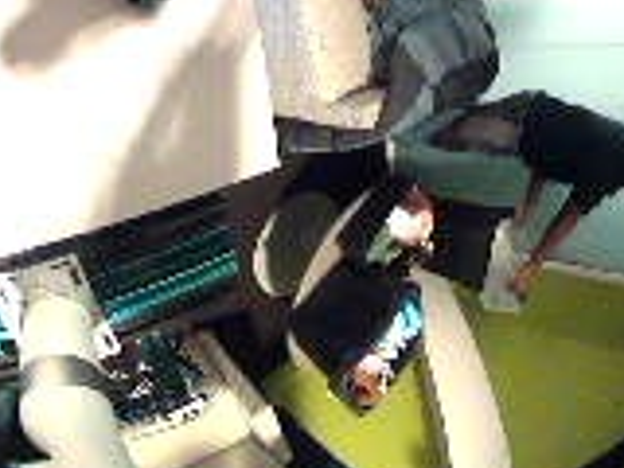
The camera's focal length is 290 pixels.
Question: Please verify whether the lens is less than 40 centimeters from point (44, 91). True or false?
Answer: True

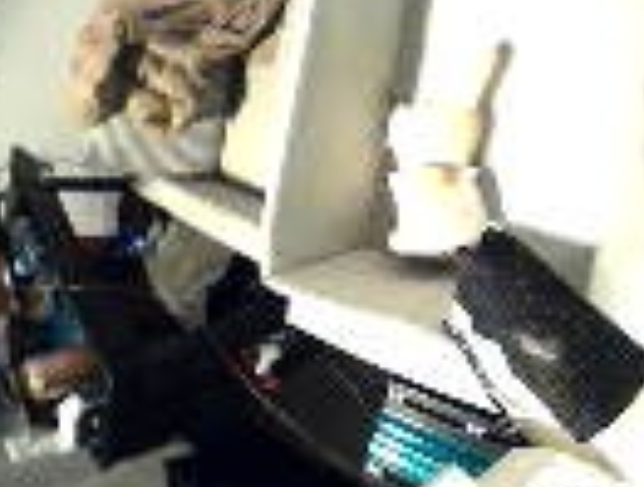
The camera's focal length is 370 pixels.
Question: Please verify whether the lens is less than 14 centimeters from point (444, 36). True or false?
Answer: False

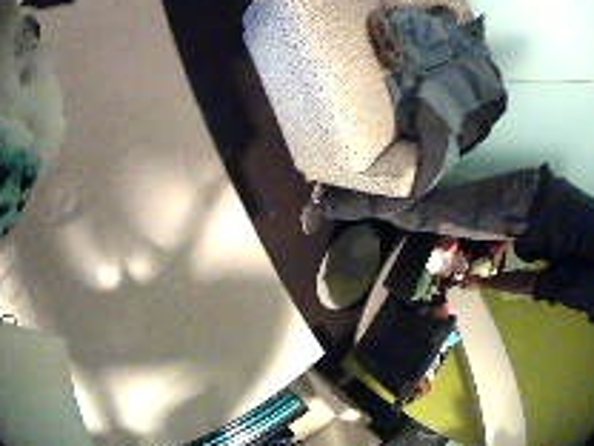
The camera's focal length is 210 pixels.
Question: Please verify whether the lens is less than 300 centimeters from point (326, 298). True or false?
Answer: True

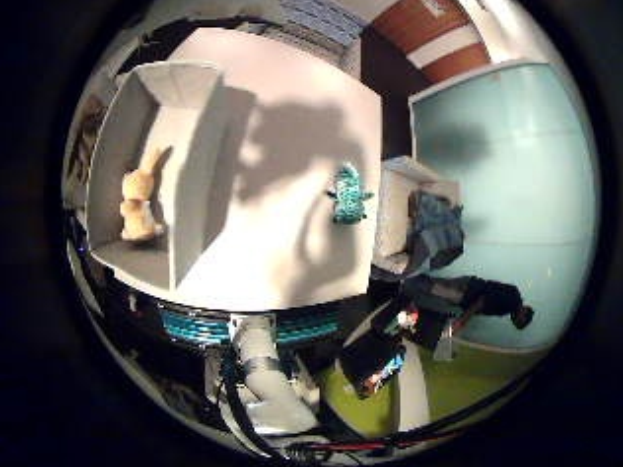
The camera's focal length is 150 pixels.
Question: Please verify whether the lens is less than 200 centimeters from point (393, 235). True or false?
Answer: True

